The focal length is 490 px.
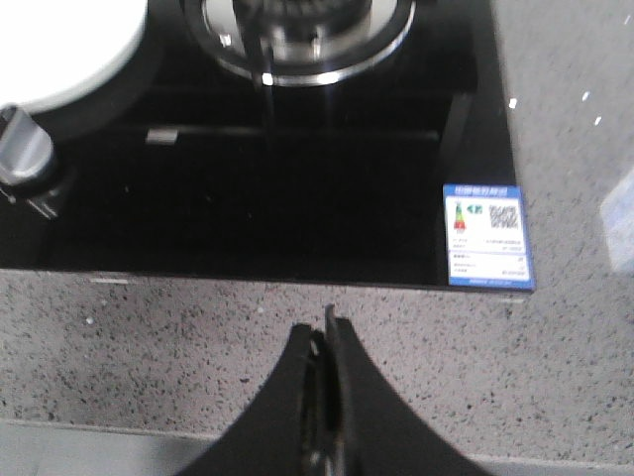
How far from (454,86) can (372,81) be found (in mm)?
57

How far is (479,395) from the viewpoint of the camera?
25.8 cm

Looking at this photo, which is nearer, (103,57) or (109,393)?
(109,393)

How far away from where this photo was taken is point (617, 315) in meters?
0.274

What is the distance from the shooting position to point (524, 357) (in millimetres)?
266

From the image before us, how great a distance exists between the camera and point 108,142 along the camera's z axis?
1.111ft

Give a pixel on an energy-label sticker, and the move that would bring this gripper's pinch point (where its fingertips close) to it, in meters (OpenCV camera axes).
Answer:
(486, 235), offset (0.100, -0.027, 0.176)

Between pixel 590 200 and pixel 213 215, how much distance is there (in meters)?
0.237

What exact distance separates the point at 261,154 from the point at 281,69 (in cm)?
7.0

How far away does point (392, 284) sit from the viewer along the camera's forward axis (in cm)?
28.4

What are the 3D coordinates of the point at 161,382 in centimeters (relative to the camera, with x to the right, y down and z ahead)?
(-8.3, 8.5, 26.9)

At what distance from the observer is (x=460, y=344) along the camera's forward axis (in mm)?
270

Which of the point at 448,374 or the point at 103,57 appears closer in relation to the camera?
the point at 448,374

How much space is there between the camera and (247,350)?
274 mm

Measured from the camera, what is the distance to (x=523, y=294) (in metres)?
0.283

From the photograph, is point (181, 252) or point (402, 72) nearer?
point (181, 252)

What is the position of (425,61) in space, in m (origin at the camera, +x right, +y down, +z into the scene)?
(0.082, -0.121, 0.360)

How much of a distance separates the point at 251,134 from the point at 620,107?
10.10 inches
